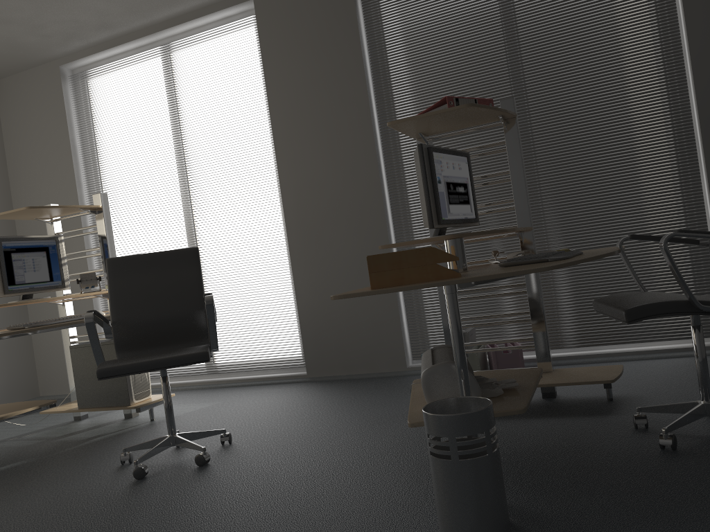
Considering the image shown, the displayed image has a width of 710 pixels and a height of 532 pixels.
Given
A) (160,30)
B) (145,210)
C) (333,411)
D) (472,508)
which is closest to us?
(472,508)

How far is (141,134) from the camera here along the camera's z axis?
5228mm

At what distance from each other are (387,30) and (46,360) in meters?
4.20

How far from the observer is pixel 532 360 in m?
4.03

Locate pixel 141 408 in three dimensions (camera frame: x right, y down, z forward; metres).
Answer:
(-1.37, 0.91, 3.92)

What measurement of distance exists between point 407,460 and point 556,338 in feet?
6.24

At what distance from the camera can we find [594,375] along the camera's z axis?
9.63ft

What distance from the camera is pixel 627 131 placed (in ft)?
12.5

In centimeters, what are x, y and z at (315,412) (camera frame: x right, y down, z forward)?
(-23, 86, 360)

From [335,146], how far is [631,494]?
3.18 meters

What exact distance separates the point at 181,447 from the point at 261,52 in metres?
2.95

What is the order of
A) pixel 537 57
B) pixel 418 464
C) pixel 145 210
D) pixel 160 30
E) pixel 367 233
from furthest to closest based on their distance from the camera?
pixel 145 210
pixel 160 30
pixel 367 233
pixel 537 57
pixel 418 464

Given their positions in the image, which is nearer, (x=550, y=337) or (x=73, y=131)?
(x=550, y=337)

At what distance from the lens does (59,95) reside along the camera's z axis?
17.8ft

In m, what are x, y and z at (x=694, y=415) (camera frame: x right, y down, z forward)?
(1.26, 0.56, 2.29)

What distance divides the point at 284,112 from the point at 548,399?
2.79 metres

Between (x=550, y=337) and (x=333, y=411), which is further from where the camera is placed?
(x=550, y=337)

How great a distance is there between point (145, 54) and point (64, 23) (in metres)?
0.65

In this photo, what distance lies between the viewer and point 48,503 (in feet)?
8.62

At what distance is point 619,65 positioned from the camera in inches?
150

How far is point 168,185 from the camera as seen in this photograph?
512cm

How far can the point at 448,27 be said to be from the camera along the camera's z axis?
4186 mm
